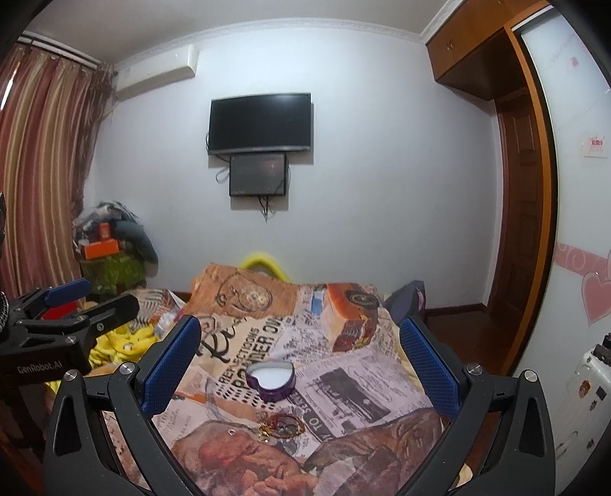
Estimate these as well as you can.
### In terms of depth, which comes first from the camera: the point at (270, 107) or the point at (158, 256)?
Should be the point at (270, 107).

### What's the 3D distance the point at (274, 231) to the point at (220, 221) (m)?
Estimated: 0.41 m.

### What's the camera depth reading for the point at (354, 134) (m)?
It's about 1.50 m away.

